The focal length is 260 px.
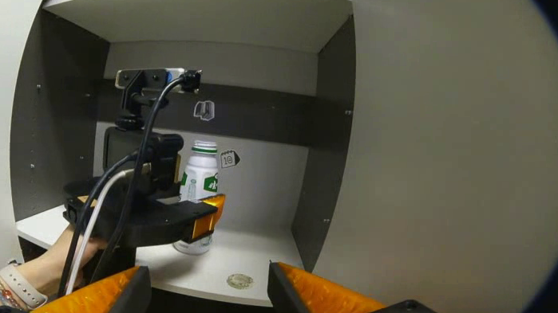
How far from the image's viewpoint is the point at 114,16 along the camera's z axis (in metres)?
0.31

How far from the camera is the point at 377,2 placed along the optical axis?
0.18m

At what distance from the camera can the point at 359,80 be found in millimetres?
245

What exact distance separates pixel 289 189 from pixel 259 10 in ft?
1.21

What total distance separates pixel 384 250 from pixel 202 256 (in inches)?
10.96

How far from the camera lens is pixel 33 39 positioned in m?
0.21

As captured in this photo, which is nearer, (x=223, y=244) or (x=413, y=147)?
(x=413, y=147)

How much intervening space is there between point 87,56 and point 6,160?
302 mm

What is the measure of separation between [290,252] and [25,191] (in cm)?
46.8

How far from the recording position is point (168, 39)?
0.46m

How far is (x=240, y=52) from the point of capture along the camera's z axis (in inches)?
18.88

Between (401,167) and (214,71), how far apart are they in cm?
42.6

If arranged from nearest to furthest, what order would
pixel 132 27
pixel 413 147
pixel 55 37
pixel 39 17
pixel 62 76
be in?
pixel 413 147
pixel 39 17
pixel 55 37
pixel 62 76
pixel 132 27

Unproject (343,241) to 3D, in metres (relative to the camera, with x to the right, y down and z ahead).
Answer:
(0.066, 0.089, 0.225)

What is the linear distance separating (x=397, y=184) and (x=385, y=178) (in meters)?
0.02

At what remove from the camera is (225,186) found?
0.49m

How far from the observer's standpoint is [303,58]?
0.49m

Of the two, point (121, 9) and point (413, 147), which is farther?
point (121, 9)

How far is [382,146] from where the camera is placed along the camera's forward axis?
0.635ft

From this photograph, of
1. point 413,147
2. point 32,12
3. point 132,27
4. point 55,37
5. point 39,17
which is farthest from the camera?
point 132,27

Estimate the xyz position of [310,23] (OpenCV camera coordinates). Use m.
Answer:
(0.067, -0.241, 0.364)

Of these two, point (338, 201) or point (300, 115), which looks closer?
point (338, 201)

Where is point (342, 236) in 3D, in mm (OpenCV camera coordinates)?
(65, 85, 230)
